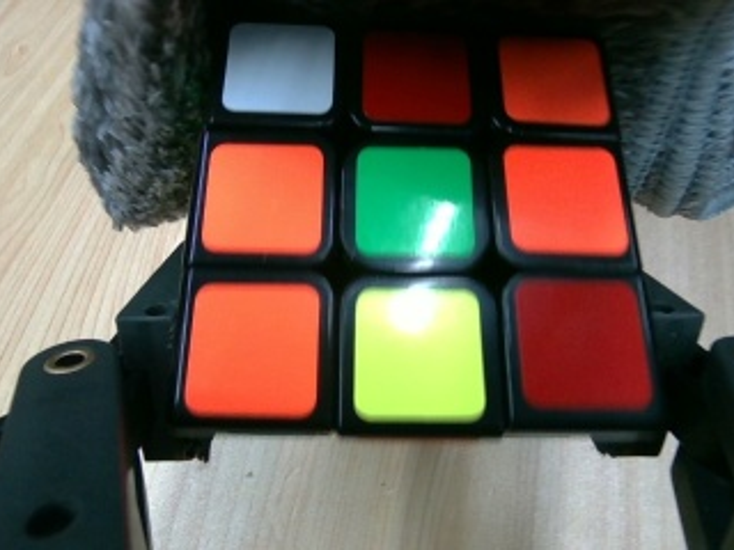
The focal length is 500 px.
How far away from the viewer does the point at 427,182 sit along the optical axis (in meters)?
0.076

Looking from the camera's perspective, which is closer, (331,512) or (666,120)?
(666,120)

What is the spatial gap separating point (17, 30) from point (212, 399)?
35.5cm

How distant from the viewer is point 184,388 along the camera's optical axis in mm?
67

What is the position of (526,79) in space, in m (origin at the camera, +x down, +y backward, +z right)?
(-0.032, -0.081, 0.026)

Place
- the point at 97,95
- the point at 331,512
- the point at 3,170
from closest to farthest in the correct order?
the point at 97,95
the point at 331,512
the point at 3,170

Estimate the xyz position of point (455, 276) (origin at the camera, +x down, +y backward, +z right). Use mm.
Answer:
(0, -72, 13)

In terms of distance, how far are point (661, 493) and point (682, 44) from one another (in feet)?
0.390

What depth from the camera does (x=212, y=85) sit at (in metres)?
0.079

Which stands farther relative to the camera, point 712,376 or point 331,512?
point 331,512

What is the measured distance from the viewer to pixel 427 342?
0.228 ft

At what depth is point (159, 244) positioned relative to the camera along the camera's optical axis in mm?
209

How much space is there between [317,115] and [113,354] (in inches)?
1.86

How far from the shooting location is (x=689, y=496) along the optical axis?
0.240ft

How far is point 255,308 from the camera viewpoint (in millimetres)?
70

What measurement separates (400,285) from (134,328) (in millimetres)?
42

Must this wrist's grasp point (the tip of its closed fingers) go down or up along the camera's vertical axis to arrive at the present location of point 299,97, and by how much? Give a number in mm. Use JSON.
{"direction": "up", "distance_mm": 30}

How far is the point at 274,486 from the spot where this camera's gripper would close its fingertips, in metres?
0.087

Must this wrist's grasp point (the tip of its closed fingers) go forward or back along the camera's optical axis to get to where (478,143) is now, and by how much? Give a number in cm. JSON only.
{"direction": "back", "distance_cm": 3.3}

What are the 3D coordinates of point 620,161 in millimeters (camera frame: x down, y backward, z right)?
(-18, -78, 39)

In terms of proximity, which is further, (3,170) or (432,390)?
(3,170)

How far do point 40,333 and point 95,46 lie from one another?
0.499ft

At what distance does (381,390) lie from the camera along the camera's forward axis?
0.068m

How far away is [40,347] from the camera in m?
0.191

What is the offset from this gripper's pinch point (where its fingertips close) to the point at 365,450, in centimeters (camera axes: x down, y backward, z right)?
(5.4, -4.6, -0.7)

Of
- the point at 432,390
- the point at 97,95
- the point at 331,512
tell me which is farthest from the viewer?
the point at 331,512
